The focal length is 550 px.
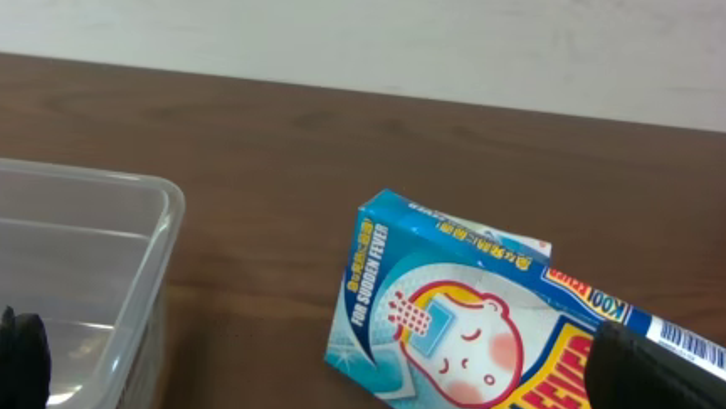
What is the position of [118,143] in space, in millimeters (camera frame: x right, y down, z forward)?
(-208, -51, 444)

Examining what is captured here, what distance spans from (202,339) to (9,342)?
0.750 feet

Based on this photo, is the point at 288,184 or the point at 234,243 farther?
the point at 288,184

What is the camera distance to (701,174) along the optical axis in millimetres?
576

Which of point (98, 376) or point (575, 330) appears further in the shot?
point (575, 330)

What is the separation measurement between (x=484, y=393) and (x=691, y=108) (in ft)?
1.847

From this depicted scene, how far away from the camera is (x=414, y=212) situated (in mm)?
249

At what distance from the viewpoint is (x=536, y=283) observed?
0.225 metres

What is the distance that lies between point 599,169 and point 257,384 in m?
0.404

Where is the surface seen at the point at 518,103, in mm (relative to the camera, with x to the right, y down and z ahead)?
(179, -118, 643)

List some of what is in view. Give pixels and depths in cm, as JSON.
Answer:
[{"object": "blue fever-patch box", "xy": [541, 342], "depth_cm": 22.8}]

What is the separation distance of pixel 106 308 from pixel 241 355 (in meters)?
0.078

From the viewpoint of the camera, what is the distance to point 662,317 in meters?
0.383

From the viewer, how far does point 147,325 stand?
0.191 meters

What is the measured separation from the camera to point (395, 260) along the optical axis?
251mm

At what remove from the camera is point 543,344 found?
0.228m

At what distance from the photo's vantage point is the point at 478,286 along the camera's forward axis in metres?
0.235

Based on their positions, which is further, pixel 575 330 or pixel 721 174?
pixel 721 174
